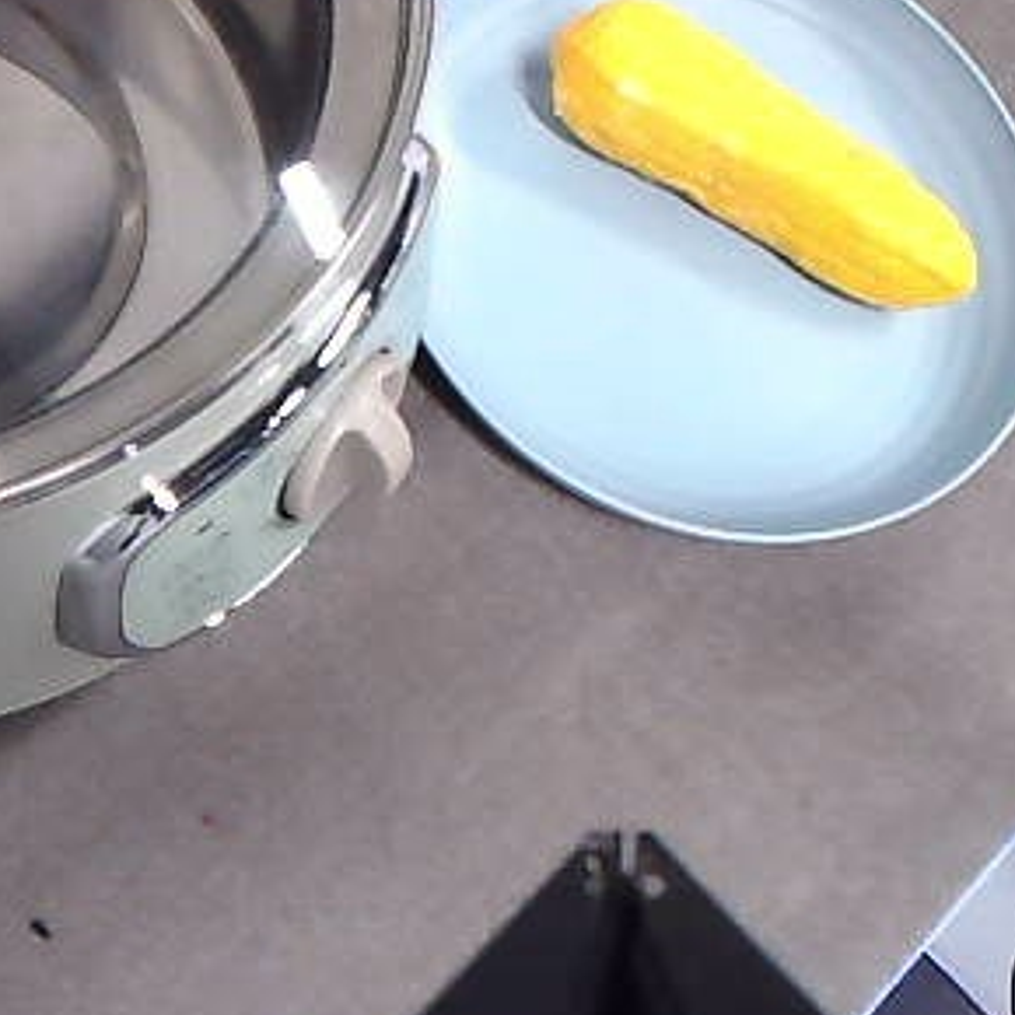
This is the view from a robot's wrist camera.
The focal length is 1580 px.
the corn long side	134mm.
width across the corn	39mm.
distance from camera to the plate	430mm.
